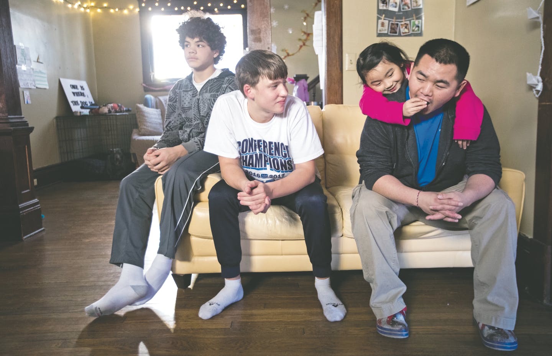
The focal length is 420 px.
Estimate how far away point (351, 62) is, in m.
2.926
